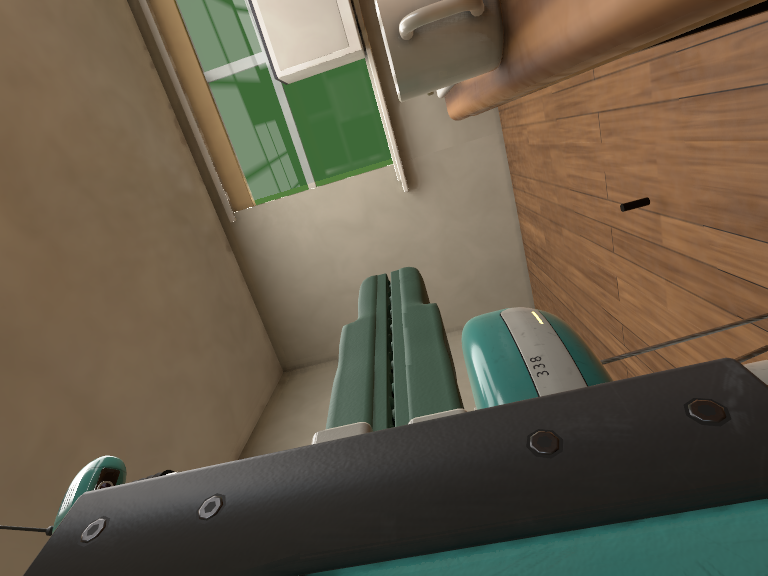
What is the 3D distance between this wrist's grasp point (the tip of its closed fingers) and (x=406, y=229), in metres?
3.710

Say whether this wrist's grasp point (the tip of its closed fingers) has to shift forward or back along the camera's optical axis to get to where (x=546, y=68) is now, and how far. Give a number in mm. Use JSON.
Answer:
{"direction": "forward", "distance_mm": 129}

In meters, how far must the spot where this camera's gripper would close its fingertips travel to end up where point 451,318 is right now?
4.012

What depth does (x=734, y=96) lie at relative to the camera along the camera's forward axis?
1.041 m

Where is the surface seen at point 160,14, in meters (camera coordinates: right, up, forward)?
(-1.837, 2.248, 3.344)

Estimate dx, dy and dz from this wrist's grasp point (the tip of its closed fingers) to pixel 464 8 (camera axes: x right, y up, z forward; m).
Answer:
(0.054, 0.206, 0.143)

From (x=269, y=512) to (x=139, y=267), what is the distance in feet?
10.009

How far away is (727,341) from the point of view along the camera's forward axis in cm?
131.1

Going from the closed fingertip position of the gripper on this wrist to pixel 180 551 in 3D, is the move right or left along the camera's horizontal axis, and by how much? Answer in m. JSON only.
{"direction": "left", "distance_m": 0.033}

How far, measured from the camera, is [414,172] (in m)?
3.641

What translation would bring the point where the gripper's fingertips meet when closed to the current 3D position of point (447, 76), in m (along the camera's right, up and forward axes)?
(0.052, 0.190, 0.208)

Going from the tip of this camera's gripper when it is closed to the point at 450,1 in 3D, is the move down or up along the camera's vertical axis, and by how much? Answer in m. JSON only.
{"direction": "up", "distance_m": 0.208}

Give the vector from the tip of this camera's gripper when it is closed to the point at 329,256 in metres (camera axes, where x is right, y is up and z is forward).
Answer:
(-0.532, 0.307, 3.784)

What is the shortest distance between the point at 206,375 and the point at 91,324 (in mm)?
1013

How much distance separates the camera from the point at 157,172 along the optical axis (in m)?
3.110

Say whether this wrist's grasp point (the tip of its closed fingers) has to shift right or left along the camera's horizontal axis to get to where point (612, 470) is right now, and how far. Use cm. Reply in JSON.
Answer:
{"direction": "right", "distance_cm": 2.4}

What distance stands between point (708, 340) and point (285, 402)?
128.11 inches

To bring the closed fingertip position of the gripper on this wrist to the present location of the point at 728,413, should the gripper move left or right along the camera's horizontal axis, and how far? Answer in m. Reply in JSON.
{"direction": "right", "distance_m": 0.039}

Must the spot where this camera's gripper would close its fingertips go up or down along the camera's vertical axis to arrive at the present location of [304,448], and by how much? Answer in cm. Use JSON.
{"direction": "down", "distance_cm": 2.4}

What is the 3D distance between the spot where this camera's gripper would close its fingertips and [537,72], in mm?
242
